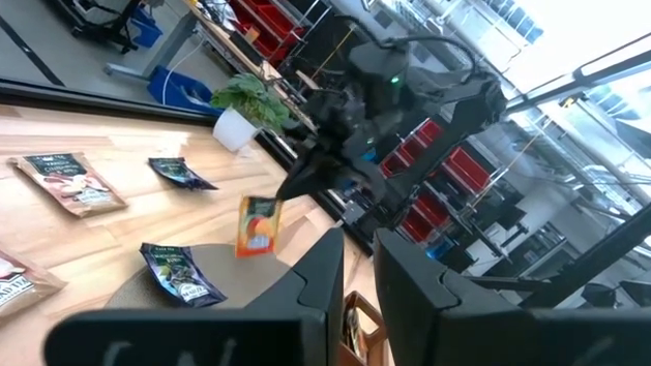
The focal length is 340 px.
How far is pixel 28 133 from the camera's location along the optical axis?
30.9cm

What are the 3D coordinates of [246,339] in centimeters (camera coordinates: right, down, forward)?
(-0.8, 1.6, 3.4)

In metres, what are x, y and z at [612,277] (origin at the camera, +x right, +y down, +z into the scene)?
(3.639, 1.203, 4.160)

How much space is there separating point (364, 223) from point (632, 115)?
389.8cm

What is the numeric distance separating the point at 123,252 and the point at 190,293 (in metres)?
0.067

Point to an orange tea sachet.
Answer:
[258,225]

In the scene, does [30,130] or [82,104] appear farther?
[82,104]

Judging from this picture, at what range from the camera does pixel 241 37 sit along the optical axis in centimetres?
234.0

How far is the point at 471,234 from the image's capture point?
3.894 meters

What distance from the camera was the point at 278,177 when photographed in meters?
0.719

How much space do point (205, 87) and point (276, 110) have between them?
2.769 m

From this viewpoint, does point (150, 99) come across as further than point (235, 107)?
Yes

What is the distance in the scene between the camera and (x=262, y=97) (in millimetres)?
594

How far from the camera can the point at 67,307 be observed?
221 mm

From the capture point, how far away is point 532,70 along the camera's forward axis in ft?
12.096

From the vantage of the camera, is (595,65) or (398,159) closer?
(595,65)

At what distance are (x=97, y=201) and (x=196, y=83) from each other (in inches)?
116.00

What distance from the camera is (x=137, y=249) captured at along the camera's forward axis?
299 millimetres
